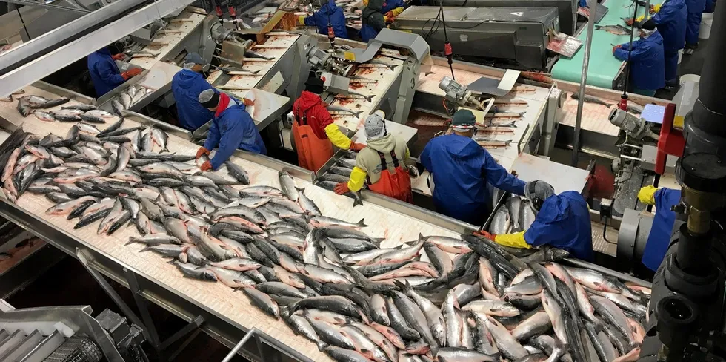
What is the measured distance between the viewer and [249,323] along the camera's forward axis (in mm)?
3889

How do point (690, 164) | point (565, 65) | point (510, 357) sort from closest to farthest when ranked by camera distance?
point (690, 164) < point (510, 357) < point (565, 65)

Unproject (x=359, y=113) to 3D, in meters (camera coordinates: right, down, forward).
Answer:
(-0.04, -0.76, 6.07)

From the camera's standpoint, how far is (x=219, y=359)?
548 centimetres

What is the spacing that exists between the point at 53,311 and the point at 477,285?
306cm

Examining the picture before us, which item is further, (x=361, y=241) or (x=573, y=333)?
(x=361, y=241)

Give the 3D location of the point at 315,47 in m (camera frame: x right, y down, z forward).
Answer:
(-0.61, -1.69, 6.77)

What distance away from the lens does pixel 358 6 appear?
10.2m

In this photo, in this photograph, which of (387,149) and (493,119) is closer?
(387,149)

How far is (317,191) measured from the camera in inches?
198

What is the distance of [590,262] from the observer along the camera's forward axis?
151 inches

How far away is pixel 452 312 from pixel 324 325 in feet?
2.90

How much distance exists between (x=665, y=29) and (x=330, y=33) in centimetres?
459

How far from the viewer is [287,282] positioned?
4070mm

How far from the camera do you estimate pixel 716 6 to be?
152 centimetres

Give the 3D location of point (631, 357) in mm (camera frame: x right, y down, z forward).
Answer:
(1545, 1012, 3072)

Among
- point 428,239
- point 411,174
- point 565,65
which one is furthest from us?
point 565,65

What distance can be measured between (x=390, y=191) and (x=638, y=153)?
2145mm

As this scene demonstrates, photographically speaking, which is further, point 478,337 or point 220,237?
point 220,237

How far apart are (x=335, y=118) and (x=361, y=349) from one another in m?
3.21

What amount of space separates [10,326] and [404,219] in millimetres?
3220

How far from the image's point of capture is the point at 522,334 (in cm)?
339

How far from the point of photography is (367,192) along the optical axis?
15.8 feet
